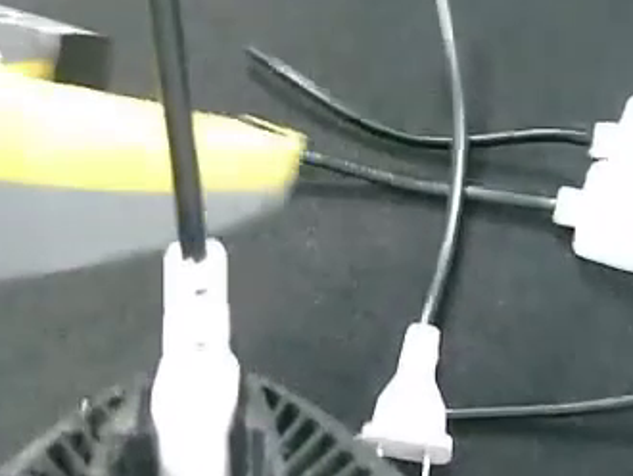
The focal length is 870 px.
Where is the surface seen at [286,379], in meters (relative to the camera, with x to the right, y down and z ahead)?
(-0.009, 0.042, 0.256)

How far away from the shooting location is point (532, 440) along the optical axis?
0.241 m

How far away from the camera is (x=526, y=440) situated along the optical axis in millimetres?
241

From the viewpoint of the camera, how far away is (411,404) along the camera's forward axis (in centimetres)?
23.2

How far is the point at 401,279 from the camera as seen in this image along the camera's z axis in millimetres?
272

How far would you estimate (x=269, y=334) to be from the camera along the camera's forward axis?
0.866ft

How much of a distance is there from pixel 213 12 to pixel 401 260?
0.136m

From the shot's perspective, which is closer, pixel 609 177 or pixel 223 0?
pixel 609 177

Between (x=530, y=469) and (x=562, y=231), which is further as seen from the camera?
(x=562, y=231)

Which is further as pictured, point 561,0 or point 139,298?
point 561,0

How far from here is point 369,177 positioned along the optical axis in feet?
0.965

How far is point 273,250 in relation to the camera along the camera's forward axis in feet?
0.922

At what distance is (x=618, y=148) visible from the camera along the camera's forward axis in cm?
27.6

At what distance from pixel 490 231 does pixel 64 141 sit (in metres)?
0.186

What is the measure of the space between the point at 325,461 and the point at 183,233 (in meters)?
0.039

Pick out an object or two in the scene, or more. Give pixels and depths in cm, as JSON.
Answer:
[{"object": "held plug", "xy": [194, 421], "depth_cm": 11.9}, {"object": "two-prong plug", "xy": [196, 350], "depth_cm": 12.2}]

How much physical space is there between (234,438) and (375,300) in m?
0.150

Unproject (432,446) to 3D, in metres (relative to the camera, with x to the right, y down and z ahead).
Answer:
(0.030, 0.054, 0.227)
